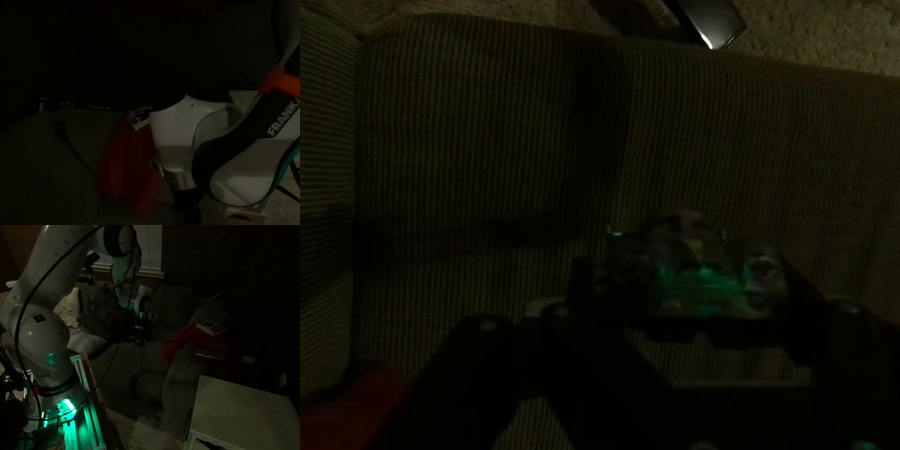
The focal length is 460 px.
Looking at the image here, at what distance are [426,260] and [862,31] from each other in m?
0.891

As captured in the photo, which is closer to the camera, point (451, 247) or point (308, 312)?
point (308, 312)

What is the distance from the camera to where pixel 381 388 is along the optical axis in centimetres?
36.4

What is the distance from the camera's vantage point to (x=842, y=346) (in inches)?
3.91

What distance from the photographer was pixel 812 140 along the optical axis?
17.52 inches

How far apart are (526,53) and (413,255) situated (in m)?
0.207

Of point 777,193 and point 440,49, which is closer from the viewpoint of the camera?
point 440,49

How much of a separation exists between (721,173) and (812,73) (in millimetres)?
135

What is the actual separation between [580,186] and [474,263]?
12.2 cm

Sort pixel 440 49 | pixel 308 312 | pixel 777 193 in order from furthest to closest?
pixel 777 193 > pixel 440 49 > pixel 308 312

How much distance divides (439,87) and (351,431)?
0.270 metres

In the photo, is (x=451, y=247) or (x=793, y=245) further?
(x=793, y=245)

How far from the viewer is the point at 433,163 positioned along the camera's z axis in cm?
39.7

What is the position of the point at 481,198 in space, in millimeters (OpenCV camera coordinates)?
(-106, -24, 410)

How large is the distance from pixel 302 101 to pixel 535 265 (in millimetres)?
224

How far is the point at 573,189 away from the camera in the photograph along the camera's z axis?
0.422 metres

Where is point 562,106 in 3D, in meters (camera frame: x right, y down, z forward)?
(-0.033, -0.105, 0.405)

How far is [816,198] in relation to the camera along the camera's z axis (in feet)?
1.497

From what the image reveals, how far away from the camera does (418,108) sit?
0.385 meters

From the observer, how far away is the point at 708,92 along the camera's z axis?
0.420m

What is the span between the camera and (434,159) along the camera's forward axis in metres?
0.397

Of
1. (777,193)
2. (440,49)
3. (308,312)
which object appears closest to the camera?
(308,312)

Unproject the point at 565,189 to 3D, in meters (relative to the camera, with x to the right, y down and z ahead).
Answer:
(-0.032, -0.032, 0.421)
